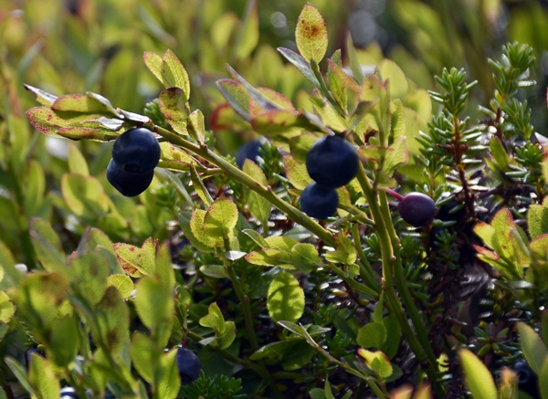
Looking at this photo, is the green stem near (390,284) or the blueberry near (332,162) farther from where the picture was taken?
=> Comparing the green stem near (390,284) with the blueberry near (332,162), the object at greater depth is the green stem.
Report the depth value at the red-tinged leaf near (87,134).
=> Relative to the camera, the red-tinged leaf near (87,134) sits at a depth of 156 millimetres.
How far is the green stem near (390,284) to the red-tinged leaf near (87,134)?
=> Going straight from the green stem near (390,284) to the red-tinged leaf near (87,134) covers 55 millimetres.
